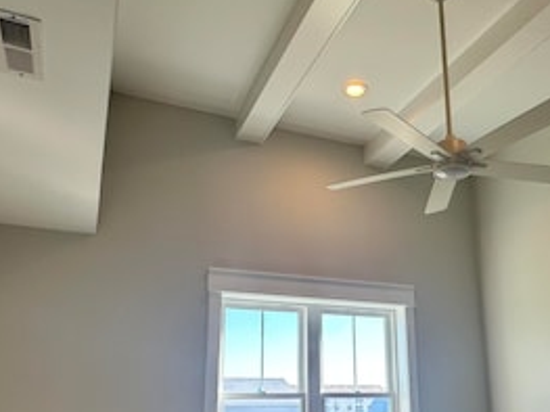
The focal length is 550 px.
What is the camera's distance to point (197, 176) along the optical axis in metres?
3.89

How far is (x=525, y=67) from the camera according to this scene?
3.43 meters

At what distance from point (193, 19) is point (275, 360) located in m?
2.19

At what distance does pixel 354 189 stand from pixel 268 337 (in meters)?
1.32

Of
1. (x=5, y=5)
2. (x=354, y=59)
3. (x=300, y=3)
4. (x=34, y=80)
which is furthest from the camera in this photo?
(x=354, y=59)

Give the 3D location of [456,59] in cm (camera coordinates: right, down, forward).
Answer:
(111, -85, 335)

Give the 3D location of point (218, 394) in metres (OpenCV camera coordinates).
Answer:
(-0.35, 1.22, 3.46)

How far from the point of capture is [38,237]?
342 cm

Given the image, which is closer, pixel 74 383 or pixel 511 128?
pixel 511 128

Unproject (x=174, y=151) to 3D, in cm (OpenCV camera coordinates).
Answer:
(-65, -33, 388)

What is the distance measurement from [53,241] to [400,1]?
239 centimetres

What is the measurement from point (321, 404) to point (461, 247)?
1.76m

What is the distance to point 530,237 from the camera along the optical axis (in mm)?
3958

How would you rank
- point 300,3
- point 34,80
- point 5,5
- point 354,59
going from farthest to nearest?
point 354,59 → point 300,3 → point 34,80 → point 5,5

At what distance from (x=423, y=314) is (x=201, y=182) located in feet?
6.34

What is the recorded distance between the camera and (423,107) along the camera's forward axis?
12.2 ft

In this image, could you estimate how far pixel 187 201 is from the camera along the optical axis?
380cm

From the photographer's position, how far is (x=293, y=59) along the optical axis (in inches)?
122

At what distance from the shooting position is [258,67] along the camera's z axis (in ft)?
11.6

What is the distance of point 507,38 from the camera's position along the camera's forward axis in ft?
9.77

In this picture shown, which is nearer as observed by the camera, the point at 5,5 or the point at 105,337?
the point at 5,5

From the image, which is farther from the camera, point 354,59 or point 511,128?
point 354,59

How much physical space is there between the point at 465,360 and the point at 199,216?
7.60ft
